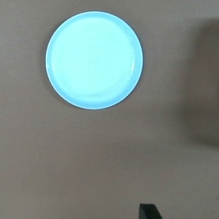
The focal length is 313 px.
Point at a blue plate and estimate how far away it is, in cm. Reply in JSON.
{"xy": [95, 60], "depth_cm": 61.1}
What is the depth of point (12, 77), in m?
0.618
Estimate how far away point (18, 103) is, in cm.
62.4
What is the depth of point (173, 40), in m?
0.613
